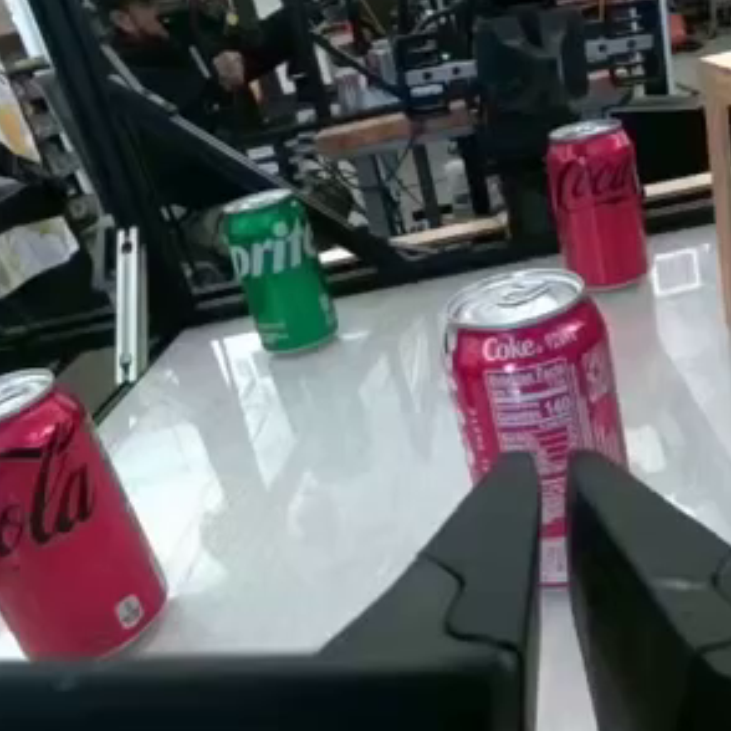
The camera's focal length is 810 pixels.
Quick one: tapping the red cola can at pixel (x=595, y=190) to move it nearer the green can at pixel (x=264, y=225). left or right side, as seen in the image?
right
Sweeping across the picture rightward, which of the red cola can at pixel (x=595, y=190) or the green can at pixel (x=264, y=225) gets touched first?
the green can
